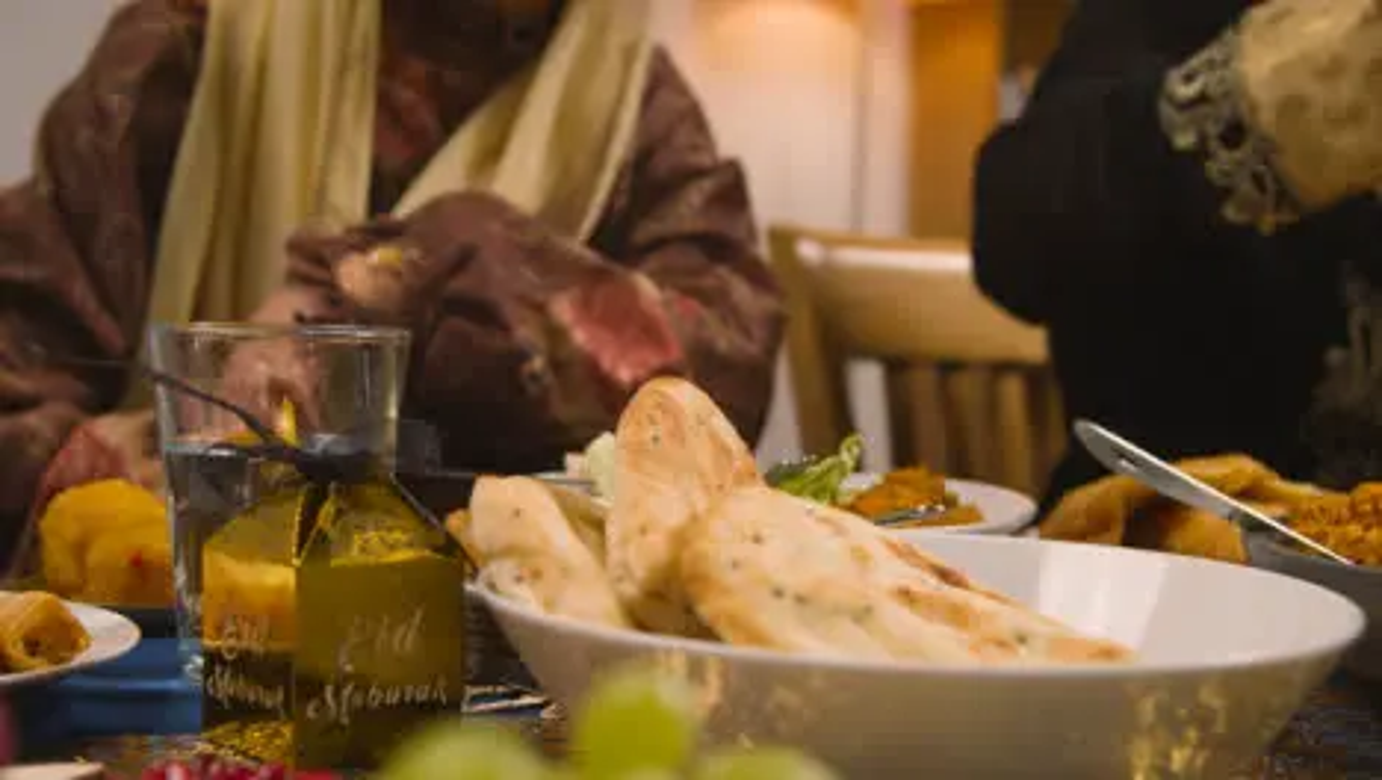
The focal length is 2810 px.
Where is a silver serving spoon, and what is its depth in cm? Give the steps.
Pixel: (1179, 483)
Endpoints: (1076, 432), (1350, 565)
Apparent size = sqrt((1350 - 1076)^2 + (565 - 432)^2) = 305 px
Actual size: about 12.4 cm
Depth = focal length * actual size / apparent size = 2810 * 12.4 / 305 = 114.2 cm
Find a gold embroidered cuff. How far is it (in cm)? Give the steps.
Pixel: (1226, 137)
Endpoints: (1188, 60), (1271, 231)
Apparent size = sqrt((1271 - 1188)^2 + (231 - 60)^2) = 190 px
Actual size: about 12.3 cm
Depth = focal length * actual size / apparent size = 2810 * 12.3 / 190 = 181.9 cm
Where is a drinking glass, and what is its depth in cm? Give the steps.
Pixel: (261, 382)
Endpoints: (178, 636), (344, 326)
Apparent size = sqrt((344 - 178)^2 + (636 - 326)^2) = 352 px
Actual size: about 12.8 cm
Depth = focal length * actual size / apparent size = 2810 * 12.8 / 352 = 102.2 cm
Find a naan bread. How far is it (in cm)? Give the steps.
Pixel: (854, 589)
Endpoints: (689, 548), (1120, 660)
Apparent size = sqrt((1120 - 689)^2 + (660 - 548)^2) = 445 px
Actual size: about 13.1 cm
Depth = focal length * actual size / apparent size = 2810 * 13.1 / 445 = 82.7 cm
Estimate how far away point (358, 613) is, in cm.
93.3
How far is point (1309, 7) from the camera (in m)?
1.71
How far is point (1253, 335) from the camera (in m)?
2.14
